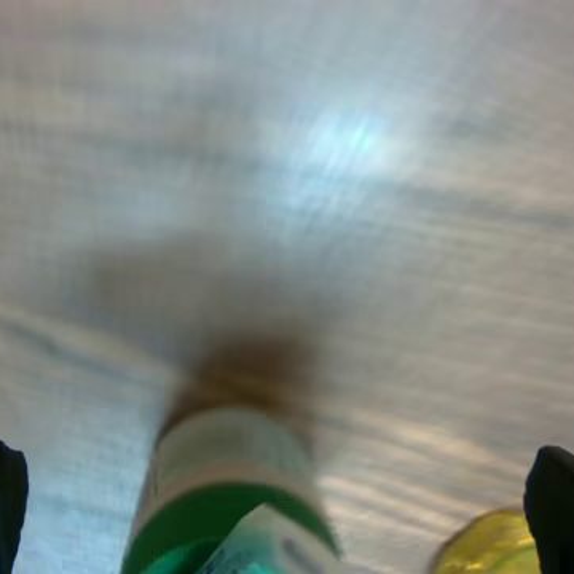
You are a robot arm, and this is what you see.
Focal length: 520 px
The horizontal and vertical correction to target the green-white packet at (275, 544) is 0 cm right and 3 cm down.
The lateral shift required before the jaws line up with the green-lidded container at (231, 467) is 1 cm left.
Depth-wise, along the approach, the green-white packet at (275, 544) lies in front of the fingers by 1 cm.
